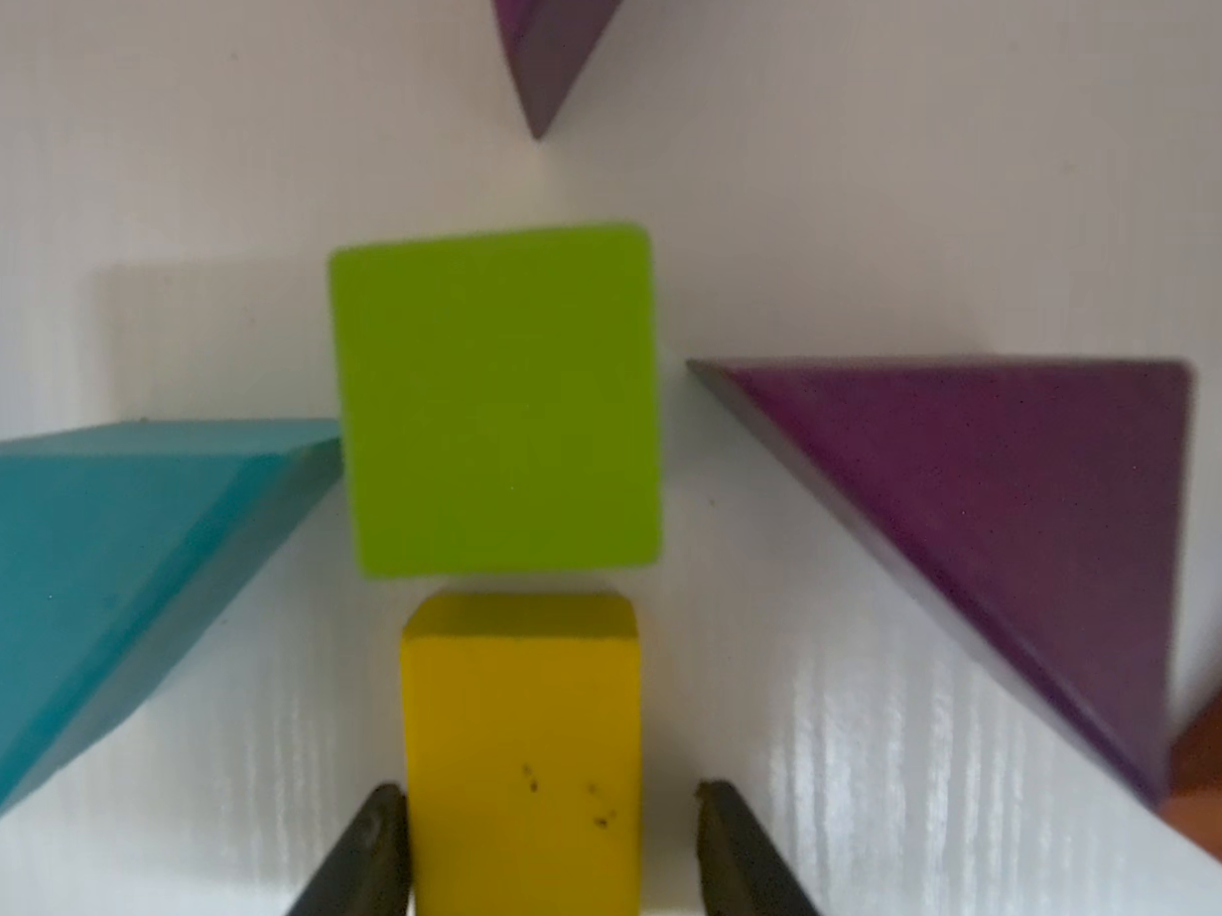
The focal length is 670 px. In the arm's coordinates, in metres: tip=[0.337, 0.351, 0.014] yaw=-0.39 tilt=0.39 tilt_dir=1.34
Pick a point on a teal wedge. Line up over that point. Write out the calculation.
Teal wedge: at (93, 586)
Where the gripper would land: (548, 827)
Gap right in the picture ≈ -0.048 m
Gap up in the picture ≈ 0.039 m
Picture right, in the arm's axes = (cos(yaw), sin(yaw)) = (cos(-0.39), sin(-0.39)) = (0.925, -0.380)
Picture up, in the arm's axes = (-sin(yaw), cos(yaw)) = (0.380, 0.925)
Move = gap right × picture right + gap up × picture up = -0.048 × (0.925, -0.380) + 0.039 × (0.380, 0.925) = (-0.030, 0.054) m
New position = tip + move = (0.337, 0.351) + (-0.030, 0.054) = (0.307, 0.405) m
Length of the move = √((-0.030)² + 0.054²) = 0.062 m
Lined up before the move (within 0.02 m)? 0.062 ≥ 0.02, so no
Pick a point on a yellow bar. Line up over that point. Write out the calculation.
Yellow bar: at (522, 719)
Where the gripper would land: (548, 827)
Gap right in the picture ≈ -0.003 m
Gap up in the picture ≈ 0.019 m
Picture right, in the arm's axes = (cos(yaw), sin(yaw)) = (cos(-0.39), sin(-0.39)) = (0.925, -0.380)
Picture up, in the arm's axes = (-sin(yaw), cos(yaw)) = (0.380, 0.925)
Move = gap right × picture right + gap up × picture up = -0.003 × (0.925, -0.380) + 0.019 × (0.380, 0.925) = (0.004, 0.019) m
New position = tip + move = (0.337, 0.351) + (0.004, 0.019) = (0.341, 0.370) m
Length of the move = √(0.004² + 0.019²) = 0.019 m
Lined up before the move (within 0.02 m)? 0.019 < 0.02, so yes
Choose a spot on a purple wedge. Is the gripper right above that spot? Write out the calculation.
Purple wedge: at (969, 522)
Where the gripper would land: (548, 827)
Gap right in the picture ≈ 0.042 m
Gap up in the picture ≈ 0.047 m
Picture right, in the arm's axes = (cos(yaw), sin(yaw)) = (cos(-0.39), sin(-0.39)) = (0.925, -0.380)
Picture up, in the arm's axes = (-sin(yaw), cos(yaw)) = (0.380, 0.925)
Move = gap right × picture right + gap up × picture up = 0.042 × (0.925, -0.380) + 0.047 × (0.380, 0.925) = (0.057, 0.028) m
New position = tip + move = (0.337, 0.351) + (0.057, 0.028) = (0.394, 0.379) m
Length of the move = √(0.057² + 0.028²) = 0.064 m
Lined up (within 0.02 m)? 0.064 ≥ 0.02, so no
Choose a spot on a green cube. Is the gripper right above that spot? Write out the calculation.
Green cube: at (494, 399)
Where the gripper would land: (548, 827)
Gap right in the picture ≈ -0.004 m
Gap up in the picture ≈ 0.058 m
Picture right, in the arm's axes = (cos(yaw), sin(yaw)) = (cos(-0.39), sin(-0.39)) = (0.925, -0.380)
Picture up, in the arm's axes = (-sin(yaw), cos(yaw)) = (0.380, 0.925)
Move = gap right × picture right + gap up × picture up = -0.004 × (0.925, -0.380) + 0.058 × (0.380, 0.925) = (0.018, 0.055) m
New position = tip + move = (0.337, 0.351) + (0.018, 0.055) = (0.355, 0.406) m
Length of the move = √(0.018² + 0.055²) = 0.058 m
Lined up (within 0.02 m)? 0.058 ≥ 0.02, so no
